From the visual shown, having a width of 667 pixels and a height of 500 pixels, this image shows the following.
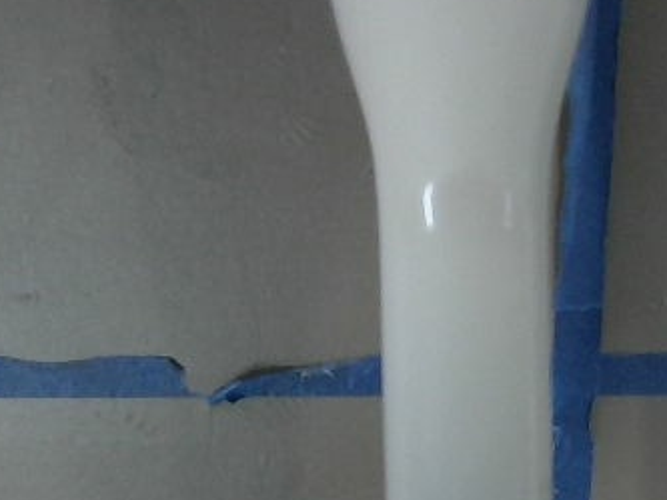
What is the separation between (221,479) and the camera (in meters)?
0.207

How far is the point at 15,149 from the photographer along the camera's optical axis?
18.9 cm

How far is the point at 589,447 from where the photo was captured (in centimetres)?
19.6

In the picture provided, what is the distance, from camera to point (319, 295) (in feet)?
0.629

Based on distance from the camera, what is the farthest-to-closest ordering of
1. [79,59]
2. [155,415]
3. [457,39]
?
[155,415] → [79,59] → [457,39]

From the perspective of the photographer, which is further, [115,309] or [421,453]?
[115,309]

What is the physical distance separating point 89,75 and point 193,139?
2.2 cm

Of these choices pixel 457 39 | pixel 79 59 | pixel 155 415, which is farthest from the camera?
pixel 155 415

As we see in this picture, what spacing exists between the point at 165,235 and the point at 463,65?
9.0cm

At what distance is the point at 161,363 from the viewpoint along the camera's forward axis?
20.0cm

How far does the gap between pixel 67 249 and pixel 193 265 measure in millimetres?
26

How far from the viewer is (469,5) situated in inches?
4.64

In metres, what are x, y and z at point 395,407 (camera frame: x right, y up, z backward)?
(0.008, -0.021, -0.125)

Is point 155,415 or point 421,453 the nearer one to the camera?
point 421,453

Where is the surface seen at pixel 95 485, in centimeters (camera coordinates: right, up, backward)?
(-5.4, -5.3, -21.0)

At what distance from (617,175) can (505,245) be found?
6.8 cm

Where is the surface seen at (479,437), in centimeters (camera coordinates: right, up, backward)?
(1.9, -2.4, -11.9)

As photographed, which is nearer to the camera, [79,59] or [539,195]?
[539,195]

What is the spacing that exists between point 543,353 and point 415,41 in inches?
1.74

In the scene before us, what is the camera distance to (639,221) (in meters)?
0.181

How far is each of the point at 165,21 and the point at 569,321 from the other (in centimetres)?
9.8

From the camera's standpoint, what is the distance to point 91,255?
0.194 metres

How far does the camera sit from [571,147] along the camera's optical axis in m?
0.178
